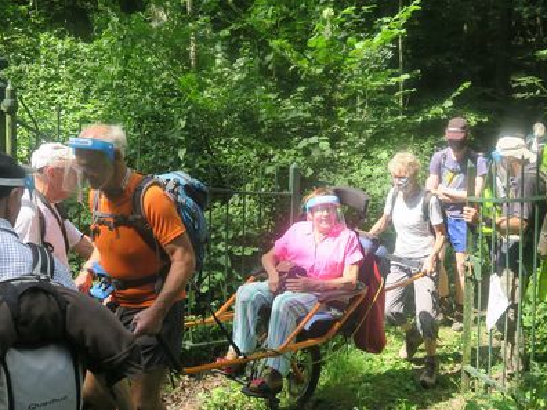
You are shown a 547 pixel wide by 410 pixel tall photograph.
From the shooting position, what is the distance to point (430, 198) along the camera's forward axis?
17.5ft

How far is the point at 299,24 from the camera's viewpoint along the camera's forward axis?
24.6ft

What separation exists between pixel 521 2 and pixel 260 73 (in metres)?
15.1

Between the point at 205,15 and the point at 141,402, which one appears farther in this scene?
the point at 205,15

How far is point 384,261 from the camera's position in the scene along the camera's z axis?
4.82 meters

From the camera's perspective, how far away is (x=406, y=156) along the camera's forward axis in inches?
214

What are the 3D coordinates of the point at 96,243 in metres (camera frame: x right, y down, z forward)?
(-0.98, 0.21, 3.50)

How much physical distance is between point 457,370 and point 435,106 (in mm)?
6756

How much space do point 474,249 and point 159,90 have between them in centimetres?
340

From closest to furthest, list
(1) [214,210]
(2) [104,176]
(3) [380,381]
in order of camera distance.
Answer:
(2) [104,176]
(3) [380,381]
(1) [214,210]

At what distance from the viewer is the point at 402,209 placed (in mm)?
5578

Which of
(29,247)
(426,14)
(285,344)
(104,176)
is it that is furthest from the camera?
(426,14)

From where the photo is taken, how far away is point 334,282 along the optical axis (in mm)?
4414

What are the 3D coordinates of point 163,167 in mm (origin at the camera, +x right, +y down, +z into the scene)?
(-1003, -342, 5766)

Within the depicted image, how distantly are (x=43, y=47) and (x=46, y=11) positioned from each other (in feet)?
9.37

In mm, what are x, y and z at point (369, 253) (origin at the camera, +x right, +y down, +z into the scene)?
(715, 359, 4629)

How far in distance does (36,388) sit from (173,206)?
149 cm

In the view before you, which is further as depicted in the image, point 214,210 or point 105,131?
point 214,210

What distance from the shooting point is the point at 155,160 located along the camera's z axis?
5.76 meters

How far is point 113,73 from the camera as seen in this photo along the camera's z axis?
6215 millimetres

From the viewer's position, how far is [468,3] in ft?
45.7

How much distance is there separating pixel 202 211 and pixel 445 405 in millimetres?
2393
